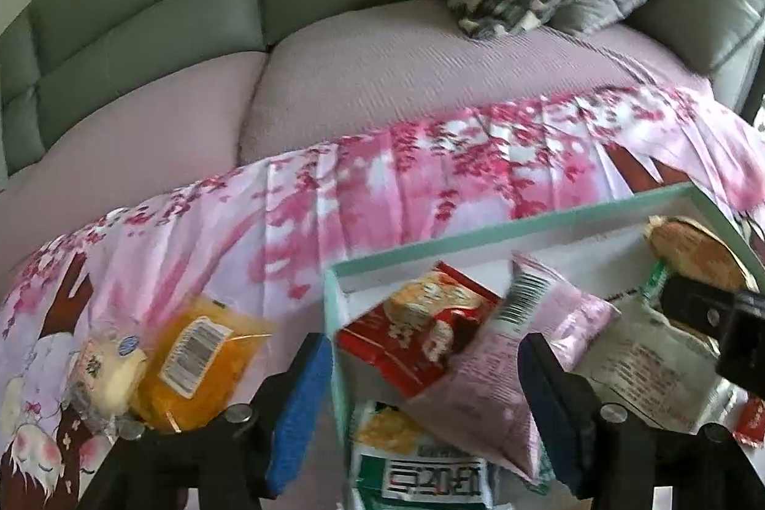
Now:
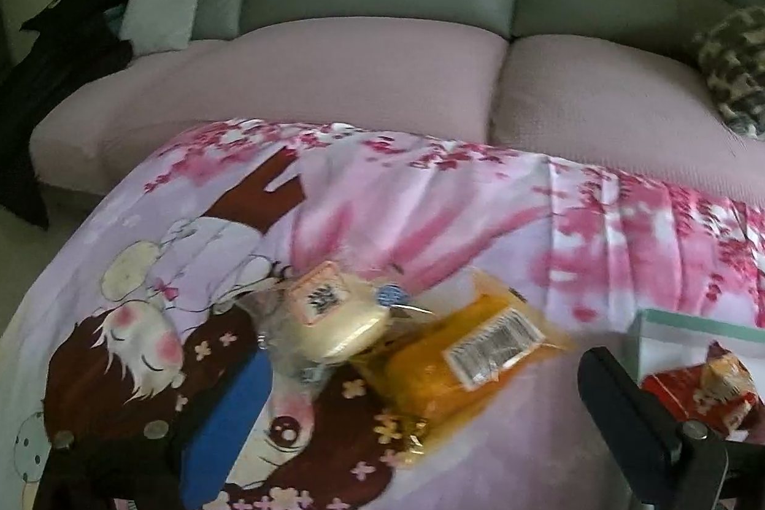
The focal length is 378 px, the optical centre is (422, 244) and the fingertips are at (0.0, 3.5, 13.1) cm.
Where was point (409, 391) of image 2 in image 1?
[155, 412]
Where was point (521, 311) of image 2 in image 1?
[211, 318]
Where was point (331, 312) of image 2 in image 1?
[100, 375]
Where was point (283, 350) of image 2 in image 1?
[91, 416]
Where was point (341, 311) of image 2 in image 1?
[104, 371]
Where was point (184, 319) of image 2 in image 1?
[49, 423]
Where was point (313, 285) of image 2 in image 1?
[86, 359]
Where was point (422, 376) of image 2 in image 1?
[155, 397]
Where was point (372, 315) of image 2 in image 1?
[120, 365]
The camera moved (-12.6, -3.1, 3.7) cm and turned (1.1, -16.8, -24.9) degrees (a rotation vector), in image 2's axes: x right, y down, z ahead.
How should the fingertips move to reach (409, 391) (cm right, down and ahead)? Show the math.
Match in image 1: (155, 412)
Lens distortion: too large to triangulate
Estimated depth ~ 16.9 cm
Right of the camera ~ -0.6 cm
Down from the camera ~ 6.9 cm
From the fingertips = (right, down, depth) - fingertips = (-0.6, 6.9, 16.9) - (0.0, 3.5, 13.1) = (-0.6, 3.4, 3.8) cm
Would the fingertips close on that exact spot? no
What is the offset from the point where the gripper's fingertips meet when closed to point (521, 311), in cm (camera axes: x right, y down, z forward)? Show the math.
Match in image 1: (211, 318)
Lens distortion: too large to triangulate
Estimated depth ~ 18.9 cm
Right of the camera ~ 5.1 cm
Down from the camera ~ 3.5 cm
From the fingertips = (right, down, depth) - fingertips = (5.1, 3.5, 18.9) - (0.0, 3.5, 13.1) = (5.1, 0.0, 5.8) cm
Would the fingertips close on that exact spot? no
